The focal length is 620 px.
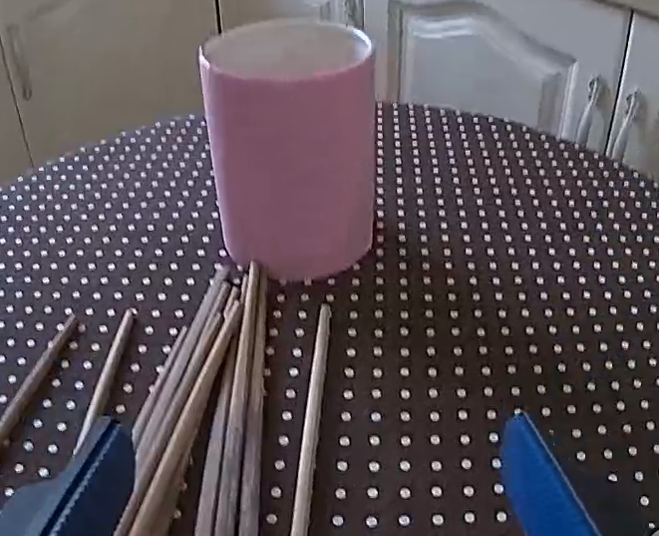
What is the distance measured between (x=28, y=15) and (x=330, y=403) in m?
0.937

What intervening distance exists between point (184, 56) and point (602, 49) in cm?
80.8

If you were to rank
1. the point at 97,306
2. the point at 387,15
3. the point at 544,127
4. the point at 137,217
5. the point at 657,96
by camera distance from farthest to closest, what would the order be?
the point at 387,15
the point at 544,127
the point at 657,96
the point at 137,217
the point at 97,306

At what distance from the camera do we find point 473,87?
0.775m

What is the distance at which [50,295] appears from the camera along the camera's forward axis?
30.1 centimetres

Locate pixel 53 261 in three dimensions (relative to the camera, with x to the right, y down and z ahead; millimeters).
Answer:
(-157, -4, 325)

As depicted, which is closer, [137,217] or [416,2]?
[137,217]

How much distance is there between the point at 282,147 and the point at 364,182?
47 millimetres

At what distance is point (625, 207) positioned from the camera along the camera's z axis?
0.359m

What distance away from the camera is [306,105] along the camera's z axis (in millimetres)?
264

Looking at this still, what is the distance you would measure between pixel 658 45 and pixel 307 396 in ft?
1.774

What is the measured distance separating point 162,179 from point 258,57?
0.414 ft

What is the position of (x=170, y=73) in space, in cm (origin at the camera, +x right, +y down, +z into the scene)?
(-30.7, -37.8, 112.8)

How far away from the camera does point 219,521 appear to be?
205 mm

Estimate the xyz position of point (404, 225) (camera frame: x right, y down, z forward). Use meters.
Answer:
(0.042, -0.024, 0.344)

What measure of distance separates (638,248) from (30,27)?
3.181ft

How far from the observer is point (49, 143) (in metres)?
1.021

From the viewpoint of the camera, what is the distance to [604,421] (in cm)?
23.7

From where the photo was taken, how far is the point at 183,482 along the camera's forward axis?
219mm

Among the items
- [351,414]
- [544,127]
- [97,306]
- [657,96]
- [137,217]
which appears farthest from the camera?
[544,127]

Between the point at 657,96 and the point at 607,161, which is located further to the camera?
the point at 657,96

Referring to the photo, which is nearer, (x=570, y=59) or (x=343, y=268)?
(x=343, y=268)

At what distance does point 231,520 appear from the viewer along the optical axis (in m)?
0.207
